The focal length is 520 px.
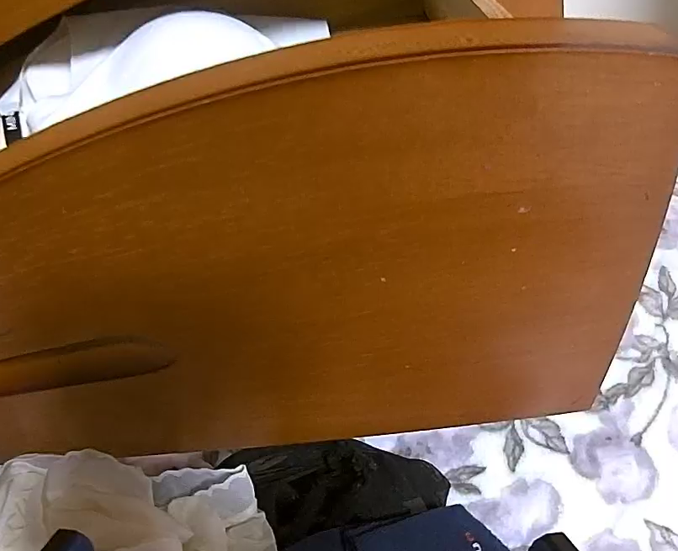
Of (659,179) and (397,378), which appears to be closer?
(659,179)

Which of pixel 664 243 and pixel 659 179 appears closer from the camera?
pixel 659 179

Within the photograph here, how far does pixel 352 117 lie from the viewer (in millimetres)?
97

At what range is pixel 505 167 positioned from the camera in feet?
0.35

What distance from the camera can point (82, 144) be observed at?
9.7 cm

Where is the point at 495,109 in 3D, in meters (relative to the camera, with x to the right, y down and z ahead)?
(0.031, -0.034, 0.096)

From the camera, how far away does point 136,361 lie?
15.1cm

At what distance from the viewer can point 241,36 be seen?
0.28 meters

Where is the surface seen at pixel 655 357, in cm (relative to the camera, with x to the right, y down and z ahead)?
(22.7, 4.7, 31.7)

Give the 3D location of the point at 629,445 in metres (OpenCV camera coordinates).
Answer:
(0.189, 0.099, 0.280)

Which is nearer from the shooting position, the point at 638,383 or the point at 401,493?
the point at 401,493

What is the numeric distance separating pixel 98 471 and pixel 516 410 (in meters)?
0.17

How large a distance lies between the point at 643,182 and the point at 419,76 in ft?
0.20

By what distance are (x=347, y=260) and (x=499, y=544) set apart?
19.4 centimetres

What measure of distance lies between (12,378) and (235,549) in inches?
4.78

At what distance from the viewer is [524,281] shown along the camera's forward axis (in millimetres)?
132

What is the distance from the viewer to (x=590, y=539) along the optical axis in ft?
0.81

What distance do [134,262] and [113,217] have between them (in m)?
0.01

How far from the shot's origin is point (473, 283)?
132 millimetres

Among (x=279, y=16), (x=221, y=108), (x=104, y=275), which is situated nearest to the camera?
(x=221, y=108)

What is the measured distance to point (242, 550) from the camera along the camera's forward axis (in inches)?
7.92

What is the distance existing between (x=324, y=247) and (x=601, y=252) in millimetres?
72

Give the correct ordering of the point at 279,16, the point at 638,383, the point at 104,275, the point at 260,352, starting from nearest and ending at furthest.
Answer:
the point at 104,275
the point at 260,352
the point at 638,383
the point at 279,16
